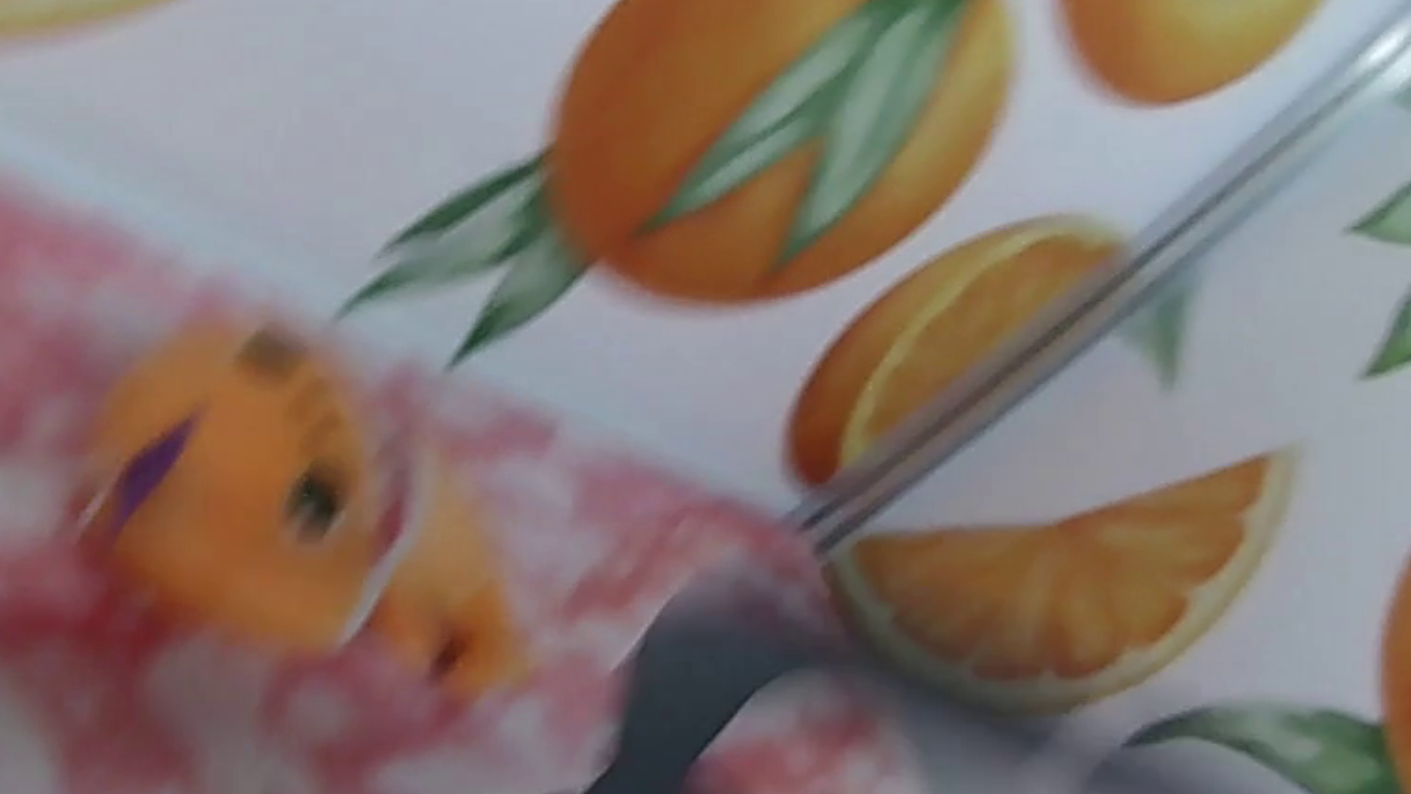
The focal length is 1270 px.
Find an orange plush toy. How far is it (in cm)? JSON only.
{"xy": [257, 499], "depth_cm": 37.7}
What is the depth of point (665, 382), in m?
0.79
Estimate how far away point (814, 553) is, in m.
0.93
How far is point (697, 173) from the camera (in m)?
0.66
